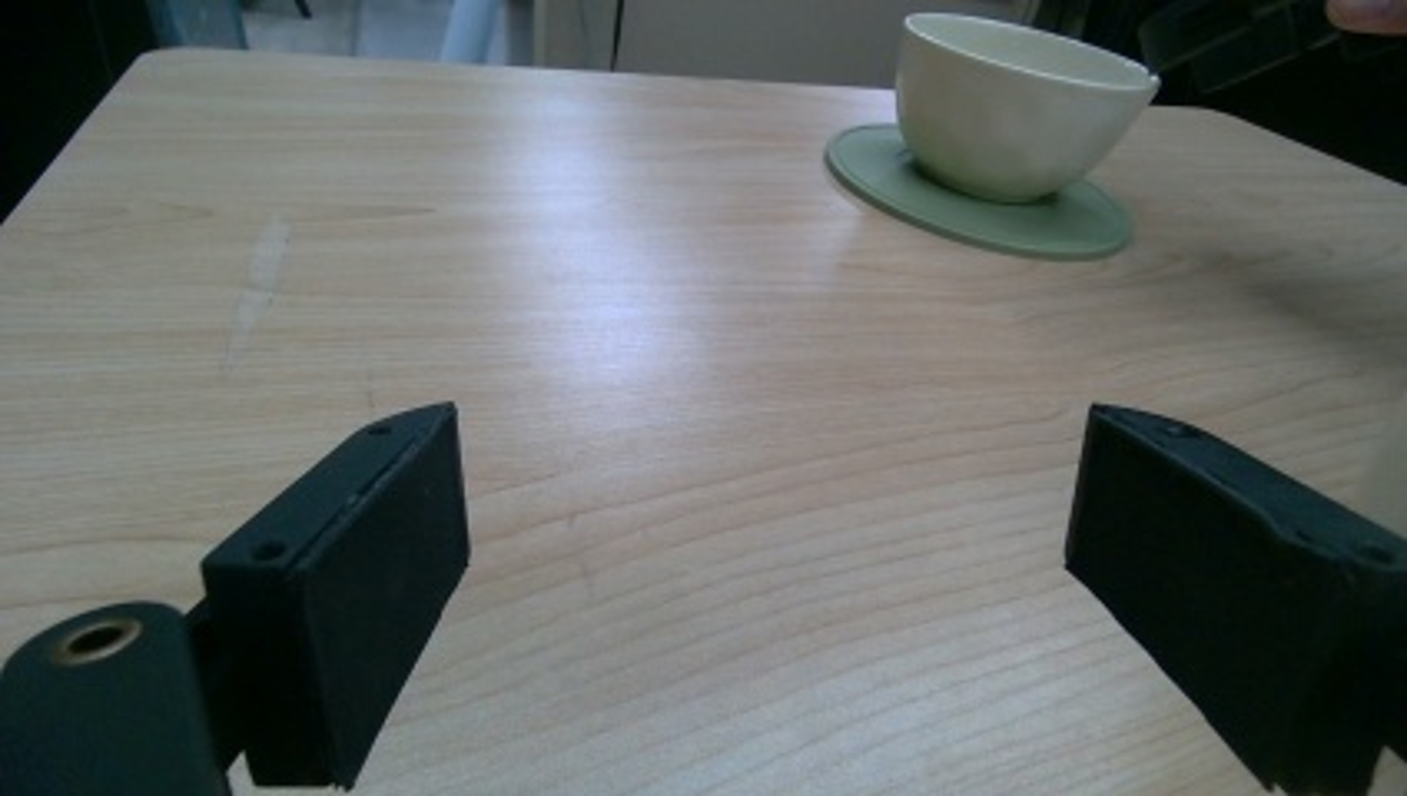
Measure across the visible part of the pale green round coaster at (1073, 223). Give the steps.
Actual size ≈ 15.1 cm
Edge pixels: (828, 156), (1126, 239)
Apparent size = √((1126 - 828)² + (239 - 156)²) = 309 px
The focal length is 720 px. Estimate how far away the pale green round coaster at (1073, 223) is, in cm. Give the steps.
Depth = focal length × actual size / apparent size = 720 × 15.1 / 309 = 35.2 cm
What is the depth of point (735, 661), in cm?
14.7
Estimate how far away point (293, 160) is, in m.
0.289
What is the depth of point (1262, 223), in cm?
40.9
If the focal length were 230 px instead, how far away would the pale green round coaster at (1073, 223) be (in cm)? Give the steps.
Depth = focal length × actual size / apparent size = 230 × 15.1 / 309 = 11.2 cm
